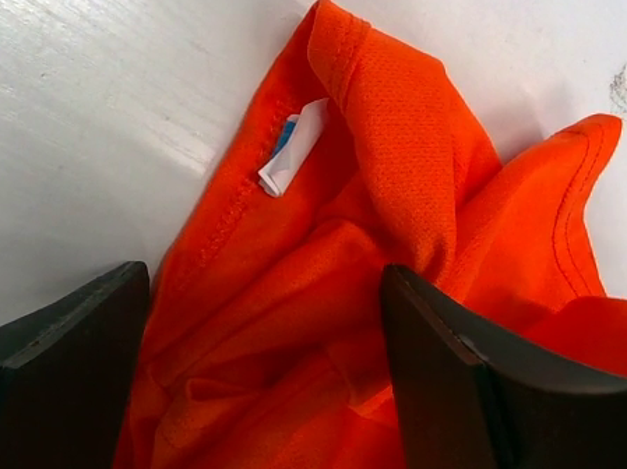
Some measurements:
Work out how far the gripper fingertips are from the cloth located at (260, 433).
Distance is 4.1 centimeters.
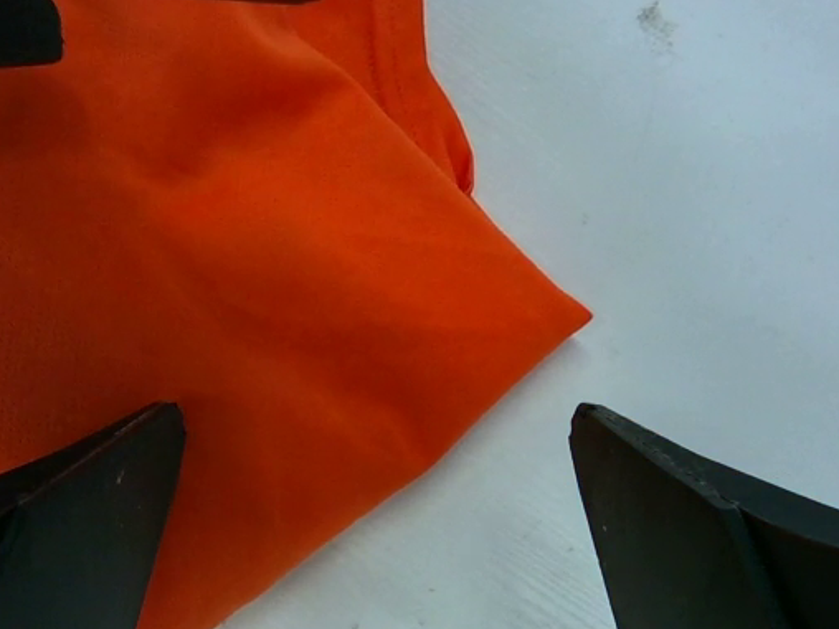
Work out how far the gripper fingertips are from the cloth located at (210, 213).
Distance is 6.6 centimeters.
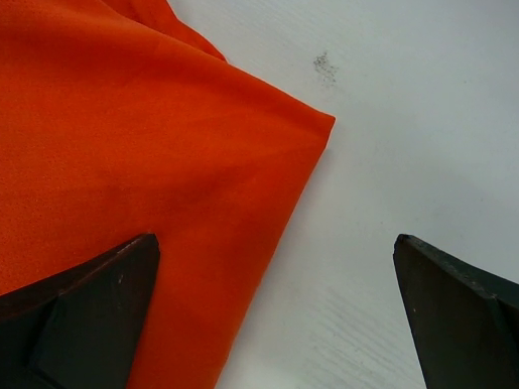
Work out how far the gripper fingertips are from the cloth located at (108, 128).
Distance is 7.8 centimeters.
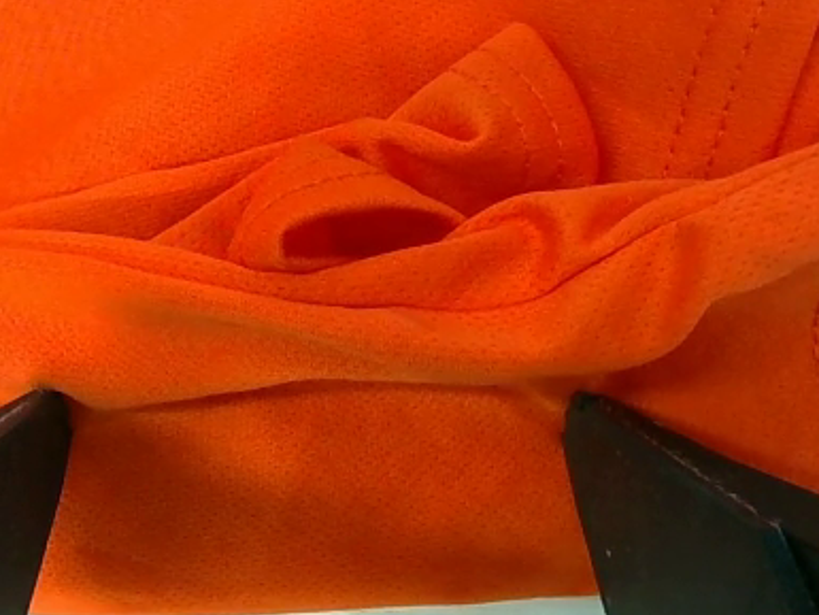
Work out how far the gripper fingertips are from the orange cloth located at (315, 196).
Distance is 3.8 centimeters.
